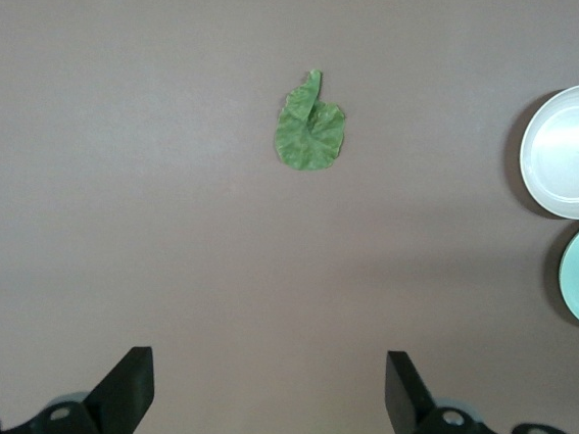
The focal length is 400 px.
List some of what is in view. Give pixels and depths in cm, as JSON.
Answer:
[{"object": "table", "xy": [270, 380], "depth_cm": 66.8}]

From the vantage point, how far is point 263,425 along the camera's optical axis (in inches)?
26.76

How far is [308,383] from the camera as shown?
0.67 m

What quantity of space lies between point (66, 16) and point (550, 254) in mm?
839

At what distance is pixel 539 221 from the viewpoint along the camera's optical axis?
24.18 inches

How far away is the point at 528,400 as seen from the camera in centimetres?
65.4

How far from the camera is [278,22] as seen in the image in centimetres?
59.3

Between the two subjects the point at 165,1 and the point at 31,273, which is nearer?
the point at 165,1

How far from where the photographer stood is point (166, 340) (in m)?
0.67

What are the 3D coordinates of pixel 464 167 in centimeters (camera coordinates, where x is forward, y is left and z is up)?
(60.9, -27.1, 7.6)

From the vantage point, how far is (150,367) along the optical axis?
0.488ft

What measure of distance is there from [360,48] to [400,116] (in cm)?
11.9

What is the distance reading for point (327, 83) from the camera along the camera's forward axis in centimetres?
60.2

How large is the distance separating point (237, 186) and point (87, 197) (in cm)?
24.5

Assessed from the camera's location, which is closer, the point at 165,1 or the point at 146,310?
the point at 165,1

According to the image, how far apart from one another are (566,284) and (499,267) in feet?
0.33

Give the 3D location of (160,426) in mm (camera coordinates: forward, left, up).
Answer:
(688, 226, -367)
